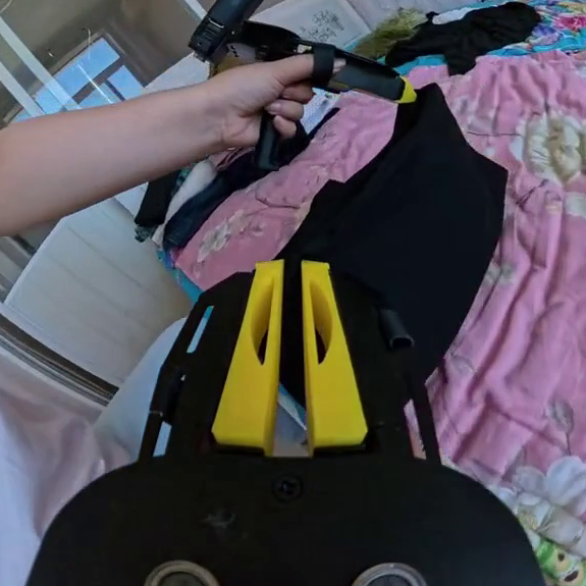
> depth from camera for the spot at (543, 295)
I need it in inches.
~6.9 in
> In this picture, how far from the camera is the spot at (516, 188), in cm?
~23.3 cm
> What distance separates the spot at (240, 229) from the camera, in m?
~0.522 m
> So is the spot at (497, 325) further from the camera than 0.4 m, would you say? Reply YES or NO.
NO
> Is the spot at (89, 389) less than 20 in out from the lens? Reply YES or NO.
NO
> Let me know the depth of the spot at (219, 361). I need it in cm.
~7.7 cm
